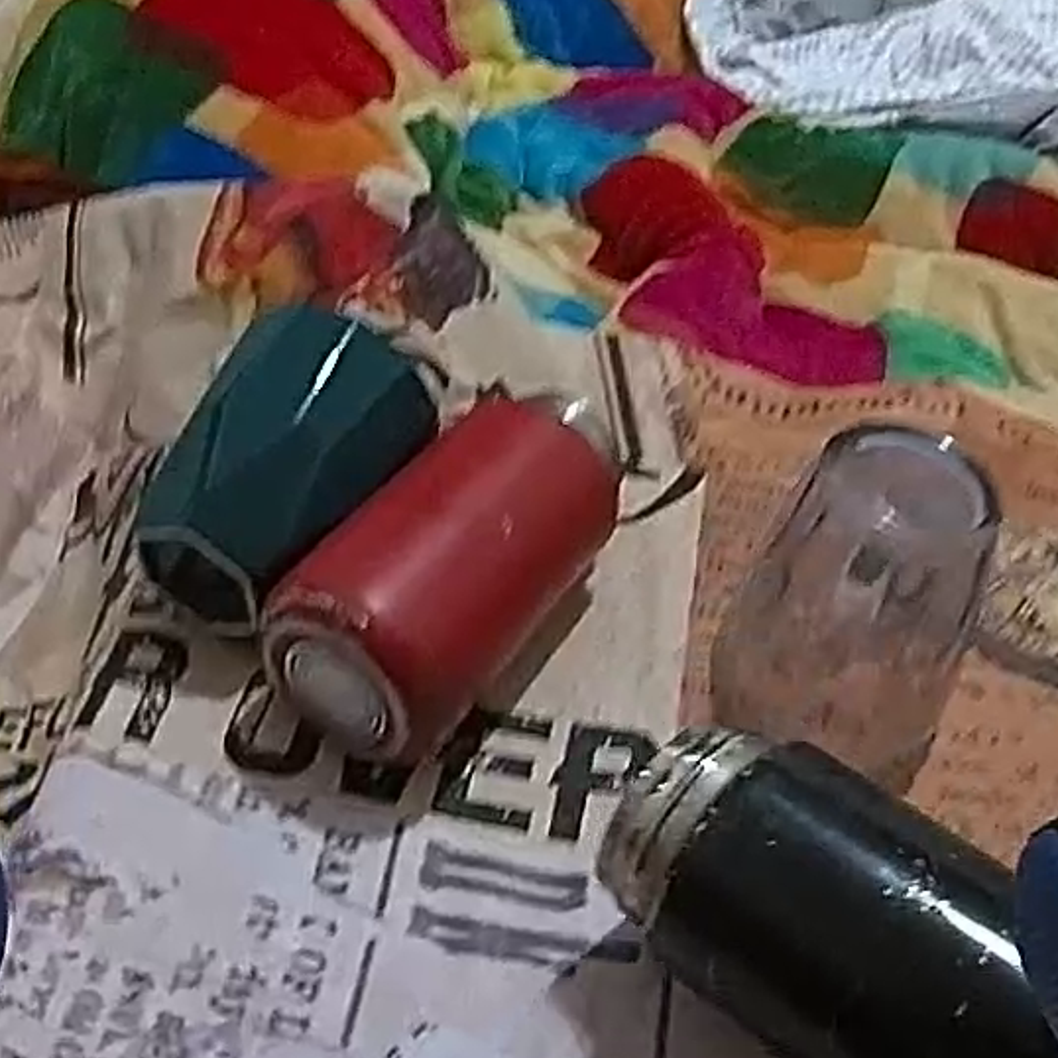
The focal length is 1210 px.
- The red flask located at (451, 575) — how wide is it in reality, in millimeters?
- 60 mm.
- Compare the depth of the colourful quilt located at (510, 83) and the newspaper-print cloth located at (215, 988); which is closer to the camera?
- The newspaper-print cloth.
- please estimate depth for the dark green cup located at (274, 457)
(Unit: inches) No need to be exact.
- 13 in.
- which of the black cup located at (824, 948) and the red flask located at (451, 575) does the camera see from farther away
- The red flask.
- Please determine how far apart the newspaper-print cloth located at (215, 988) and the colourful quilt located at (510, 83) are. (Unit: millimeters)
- 788 mm.
